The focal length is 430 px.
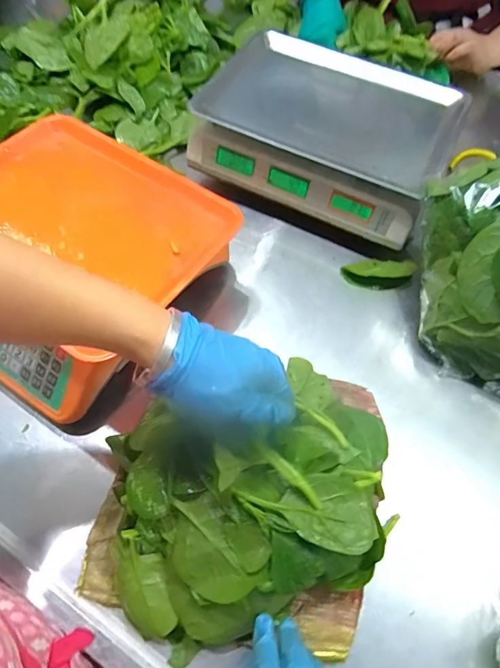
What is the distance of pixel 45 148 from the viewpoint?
52.6 centimetres

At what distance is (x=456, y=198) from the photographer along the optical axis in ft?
1.53

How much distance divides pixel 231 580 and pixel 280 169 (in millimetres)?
480

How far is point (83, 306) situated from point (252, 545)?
0.770ft

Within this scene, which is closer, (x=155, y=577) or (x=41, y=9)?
(x=155, y=577)

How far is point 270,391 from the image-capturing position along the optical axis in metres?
0.32

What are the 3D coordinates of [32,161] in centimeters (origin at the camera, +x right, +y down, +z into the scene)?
(-26.4, -20.9, 52.0)

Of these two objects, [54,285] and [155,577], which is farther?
[155,577]

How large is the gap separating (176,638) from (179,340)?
29.1 cm

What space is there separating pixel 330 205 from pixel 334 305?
0.448 feet

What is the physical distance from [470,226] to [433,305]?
0.09 metres

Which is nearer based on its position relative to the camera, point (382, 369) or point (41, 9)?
point (382, 369)

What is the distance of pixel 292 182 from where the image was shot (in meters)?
0.58

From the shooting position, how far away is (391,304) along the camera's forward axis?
0.58 m

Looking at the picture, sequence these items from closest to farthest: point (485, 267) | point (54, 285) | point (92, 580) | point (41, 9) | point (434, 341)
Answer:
point (54, 285) < point (92, 580) < point (485, 267) < point (434, 341) < point (41, 9)

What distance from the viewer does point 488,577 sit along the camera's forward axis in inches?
16.75

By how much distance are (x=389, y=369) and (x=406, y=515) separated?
0.17m

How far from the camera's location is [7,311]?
24.0cm

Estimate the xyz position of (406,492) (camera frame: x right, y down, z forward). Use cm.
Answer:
(16.8, 17.0, 45.9)

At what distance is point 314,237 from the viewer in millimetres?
620

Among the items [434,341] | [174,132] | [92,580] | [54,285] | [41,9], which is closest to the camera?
[54,285]

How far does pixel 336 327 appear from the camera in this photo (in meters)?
0.56

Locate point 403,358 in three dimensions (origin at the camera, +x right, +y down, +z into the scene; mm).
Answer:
(193, 30, 540)
